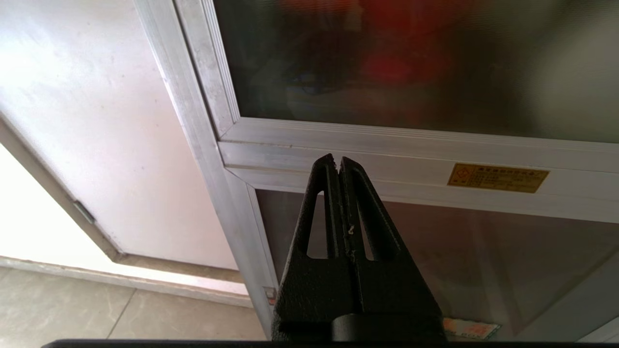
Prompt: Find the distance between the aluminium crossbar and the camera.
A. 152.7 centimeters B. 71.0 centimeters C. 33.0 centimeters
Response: C.

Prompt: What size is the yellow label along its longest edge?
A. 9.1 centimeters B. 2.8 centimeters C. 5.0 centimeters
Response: A.

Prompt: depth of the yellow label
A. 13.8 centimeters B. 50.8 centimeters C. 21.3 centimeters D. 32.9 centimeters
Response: D.

